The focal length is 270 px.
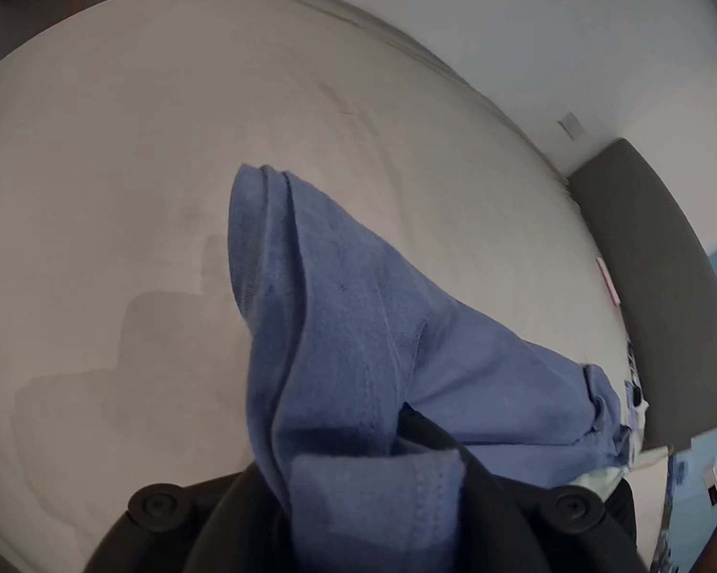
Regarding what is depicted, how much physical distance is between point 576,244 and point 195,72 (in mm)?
979

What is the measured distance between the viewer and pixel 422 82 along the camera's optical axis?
1.742 ft

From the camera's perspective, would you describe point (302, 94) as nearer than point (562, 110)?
Yes

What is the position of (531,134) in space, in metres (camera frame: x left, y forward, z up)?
(-0.923, 1.107, 0.821)

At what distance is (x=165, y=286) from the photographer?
0.13 m

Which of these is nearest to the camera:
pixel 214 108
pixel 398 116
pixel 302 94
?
pixel 214 108

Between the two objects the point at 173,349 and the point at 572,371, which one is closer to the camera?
the point at 173,349

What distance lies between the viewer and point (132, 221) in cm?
12.7

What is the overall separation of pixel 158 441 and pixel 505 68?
59.89 inches

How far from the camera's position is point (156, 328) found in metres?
0.12

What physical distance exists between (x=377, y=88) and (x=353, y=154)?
0.23m

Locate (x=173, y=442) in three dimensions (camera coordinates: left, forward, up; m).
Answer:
(0.092, 0.099, -0.077)

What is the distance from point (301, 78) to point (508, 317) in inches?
15.41

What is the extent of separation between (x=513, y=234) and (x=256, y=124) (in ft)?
1.28

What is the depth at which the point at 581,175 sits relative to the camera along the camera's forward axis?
1121mm

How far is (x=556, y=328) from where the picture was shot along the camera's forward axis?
1.118ft

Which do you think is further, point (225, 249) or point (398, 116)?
point (398, 116)

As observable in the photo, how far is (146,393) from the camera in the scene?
10.2 cm

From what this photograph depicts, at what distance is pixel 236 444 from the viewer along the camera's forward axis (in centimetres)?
11.4

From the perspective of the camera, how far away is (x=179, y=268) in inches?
5.29

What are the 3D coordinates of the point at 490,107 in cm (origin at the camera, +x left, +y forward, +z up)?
(-56.4, 90.5, 77.5)

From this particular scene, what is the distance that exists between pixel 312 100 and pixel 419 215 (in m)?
0.19

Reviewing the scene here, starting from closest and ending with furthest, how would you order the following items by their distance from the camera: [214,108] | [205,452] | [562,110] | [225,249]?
[205,452] < [225,249] < [214,108] < [562,110]
